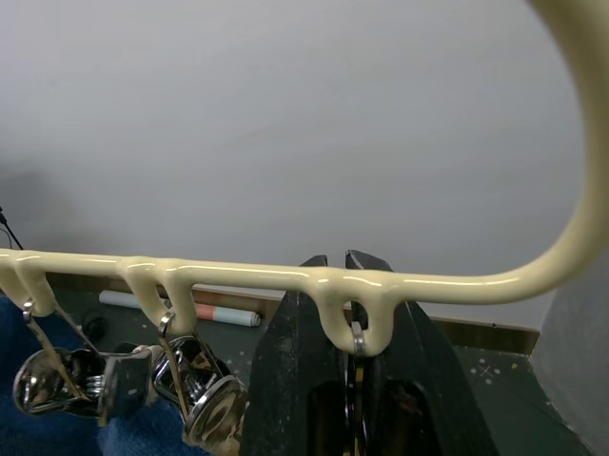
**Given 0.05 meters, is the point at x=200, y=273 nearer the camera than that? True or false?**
false

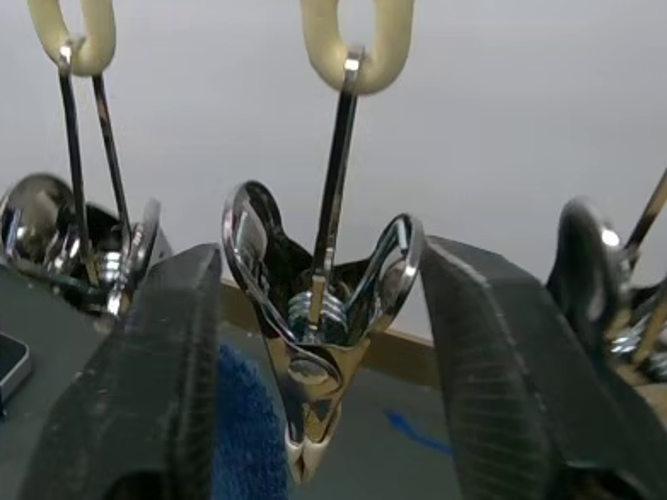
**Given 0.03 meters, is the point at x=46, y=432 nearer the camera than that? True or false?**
false

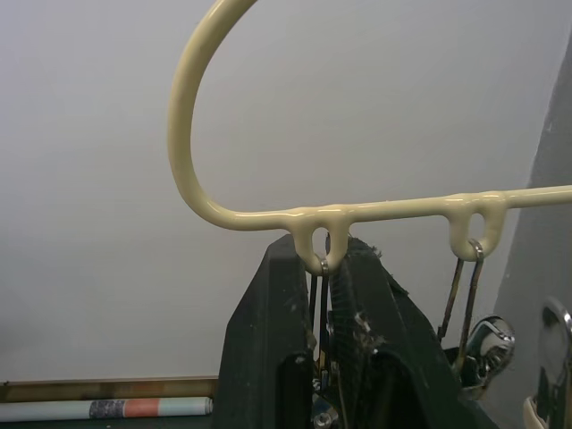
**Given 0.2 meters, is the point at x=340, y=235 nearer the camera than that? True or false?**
true

